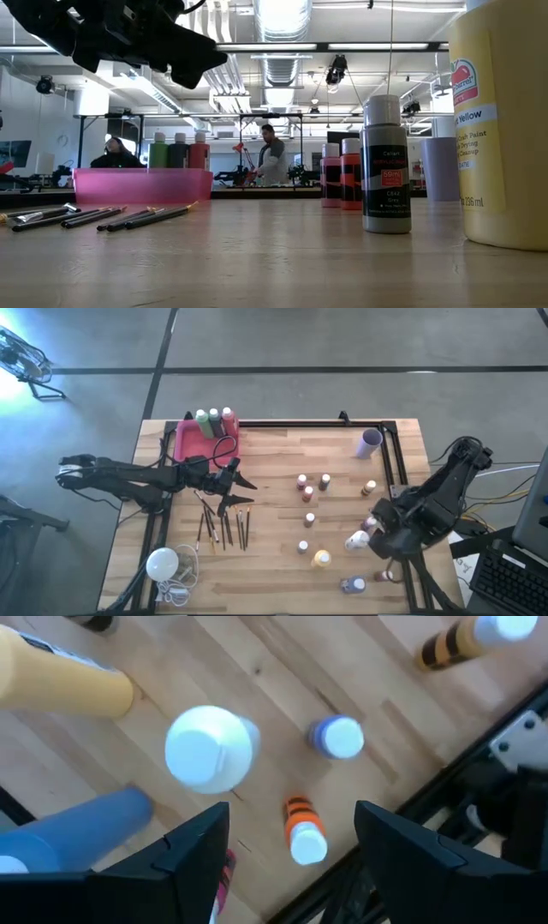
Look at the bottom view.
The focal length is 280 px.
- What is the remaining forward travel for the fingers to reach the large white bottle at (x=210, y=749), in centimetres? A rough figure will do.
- around 3 centimetres
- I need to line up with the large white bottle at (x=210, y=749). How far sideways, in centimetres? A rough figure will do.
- left 4 centimetres
